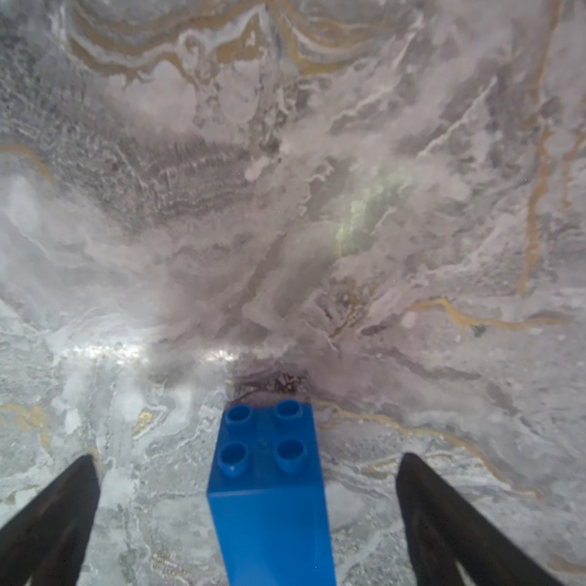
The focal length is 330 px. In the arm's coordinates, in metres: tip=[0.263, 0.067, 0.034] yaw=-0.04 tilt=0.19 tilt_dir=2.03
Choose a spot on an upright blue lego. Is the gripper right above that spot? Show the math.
Upright blue lego: pixel (267, 497)
Spot straight below the gripper: (240, 473)
Gap right in the picture ≈ 0.008 m
Gap up in the picture ≈ -0.002 m
Picture right, in the arm's axes = (cos(yaw), sin(yaw)) = (cos(-0.04), sin(-0.04)) = (0.999, -0.040)
Picture up, in the arm's axes = (-sin(yaw), cos(yaw)) = (0.040, 0.999)
Move = gap right × picture right + gap up × picture up = 0.008 × (0.999, -0.040) + (-0.002) × (0.040, 0.999) = (0.008, -0.002) m
Goal = tip + move = (0.263, 0.067) + (0.008, -0.002) = (0.271, 0.065) m
Length of the move = √(0.008² + (-0.002)²) = 0.008 m
Lined up (within 0.02 m)? 0.008 < 0.02, so yes
